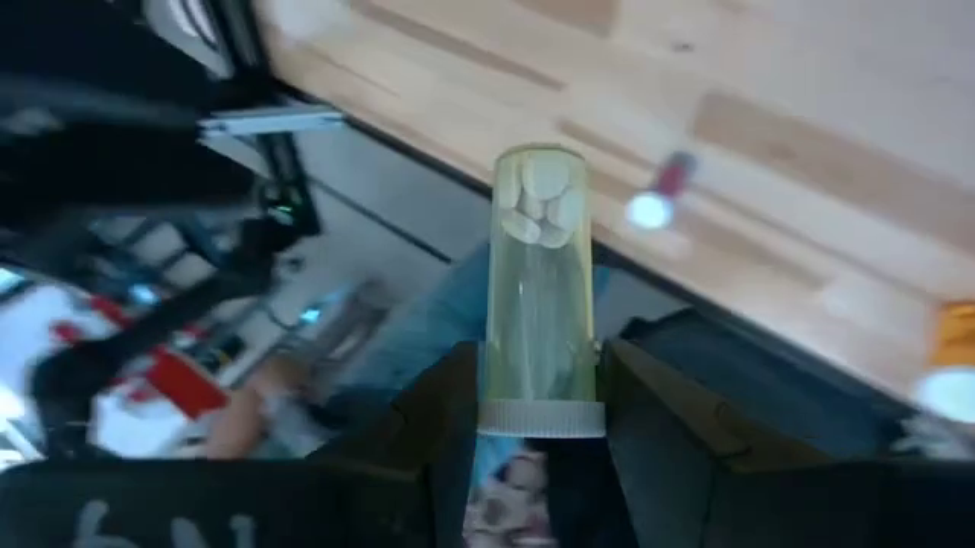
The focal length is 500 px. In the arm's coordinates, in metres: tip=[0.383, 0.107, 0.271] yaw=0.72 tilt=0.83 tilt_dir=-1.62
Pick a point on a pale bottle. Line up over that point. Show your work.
Pale bottle: pixel (537, 282)
Going straight down, the gripper lands at: (540, 360)
Gap right in the image: about -0.008 m
Gap up in the image: about 0.014 m
Image right, in the arm's axes = (cos(yaw), sin(yaw)) = (cos(0.72), sin(0.72)) = (0.752, 0.659)
Image up, in the arm's axes = (-sin(yaw), cos(yaw)) = (-0.659, 0.752)
Move = gap right * image right + gap up * image up = -0.008 * (0.752, 0.659) + 0.014 * (-0.659, 0.752) = (-0.015, 0.005) m
Goal = tip + move = (0.383, 0.107) + (-0.015, 0.005) = (0.368, 0.112) m
Distance to move = sqrt((-0.015)^2 + 0.005^2) = 0.016 m
Already lined up (within 0.02 m)? 0.016 < 0.02, so yes
